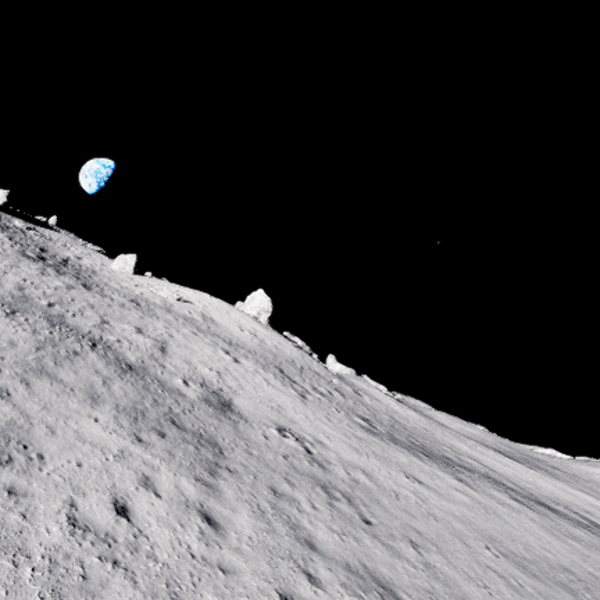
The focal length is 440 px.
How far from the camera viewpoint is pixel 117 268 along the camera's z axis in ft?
154

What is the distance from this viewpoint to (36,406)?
423 inches

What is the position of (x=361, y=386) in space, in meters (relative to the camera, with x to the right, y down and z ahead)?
(6.00, 8.94, 45.08)

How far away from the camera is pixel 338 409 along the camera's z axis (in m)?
27.3

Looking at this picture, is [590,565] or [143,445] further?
[590,565]

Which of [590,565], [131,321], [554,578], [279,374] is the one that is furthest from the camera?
[279,374]

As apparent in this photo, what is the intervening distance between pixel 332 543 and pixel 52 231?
1995 inches

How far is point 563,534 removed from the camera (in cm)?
2058

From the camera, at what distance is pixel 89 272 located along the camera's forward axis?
37.8m

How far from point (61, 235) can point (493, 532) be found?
51083 millimetres

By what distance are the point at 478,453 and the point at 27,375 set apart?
33.2 m

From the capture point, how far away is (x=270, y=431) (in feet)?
55.1

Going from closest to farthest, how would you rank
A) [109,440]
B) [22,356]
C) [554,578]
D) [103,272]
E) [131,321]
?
[109,440] → [22,356] → [554,578] → [131,321] → [103,272]

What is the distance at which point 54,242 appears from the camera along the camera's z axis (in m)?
45.2

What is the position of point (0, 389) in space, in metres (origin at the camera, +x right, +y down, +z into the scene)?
(-7.86, 2.37, 10.74)

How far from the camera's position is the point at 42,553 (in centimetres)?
629

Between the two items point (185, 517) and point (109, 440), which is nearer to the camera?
point (185, 517)

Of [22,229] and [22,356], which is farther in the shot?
[22,229]

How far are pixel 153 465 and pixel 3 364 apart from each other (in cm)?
593

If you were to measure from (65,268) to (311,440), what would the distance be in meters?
25.6

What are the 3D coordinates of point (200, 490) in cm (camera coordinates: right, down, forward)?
(-242, 465, 1025)

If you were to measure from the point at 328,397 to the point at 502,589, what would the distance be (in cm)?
1775

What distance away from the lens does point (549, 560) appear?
1613 centimetres
